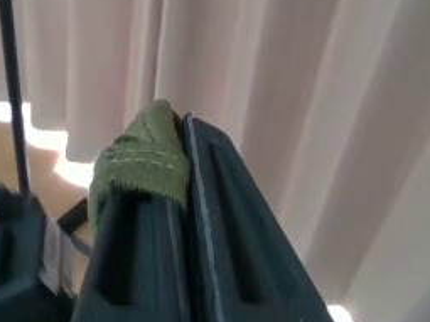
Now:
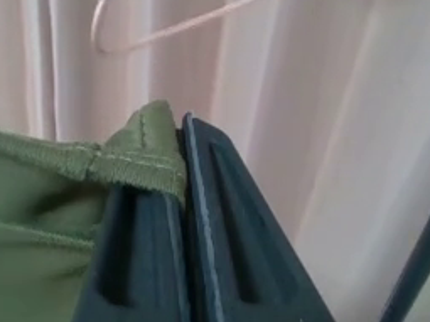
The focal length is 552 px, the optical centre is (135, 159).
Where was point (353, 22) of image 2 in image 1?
out of view
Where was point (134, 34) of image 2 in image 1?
out of view
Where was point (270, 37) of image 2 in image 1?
out of view
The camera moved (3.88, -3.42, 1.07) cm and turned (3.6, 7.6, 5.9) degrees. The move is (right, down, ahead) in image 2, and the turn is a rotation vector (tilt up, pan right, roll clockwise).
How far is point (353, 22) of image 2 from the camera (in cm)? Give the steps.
In image 1: out of view, so can't triangulate
Depth ≈ 65.8 cm
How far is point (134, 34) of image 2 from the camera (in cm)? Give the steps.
In image 1: out of view, so can't triangulate
Depth ≈ 78.7 cm
